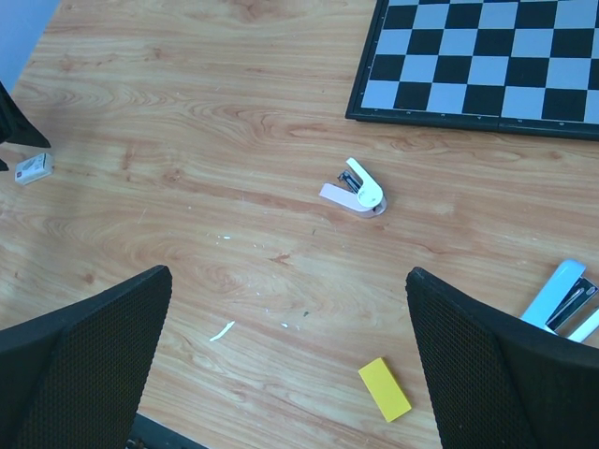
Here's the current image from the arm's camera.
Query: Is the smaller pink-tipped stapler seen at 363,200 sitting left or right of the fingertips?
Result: The answer is right.
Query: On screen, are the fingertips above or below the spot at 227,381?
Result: In the image, the fingertips are above the spot at 227,381.
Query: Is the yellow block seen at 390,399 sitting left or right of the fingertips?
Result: The answer is right.
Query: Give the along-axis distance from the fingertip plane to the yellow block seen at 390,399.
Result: Roughly 1 inch ahead of the tips.
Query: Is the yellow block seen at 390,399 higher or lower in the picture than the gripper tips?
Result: The yellow block seen at 390,399 is lower in the picture.
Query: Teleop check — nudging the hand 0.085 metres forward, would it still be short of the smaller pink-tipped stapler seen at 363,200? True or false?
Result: True.
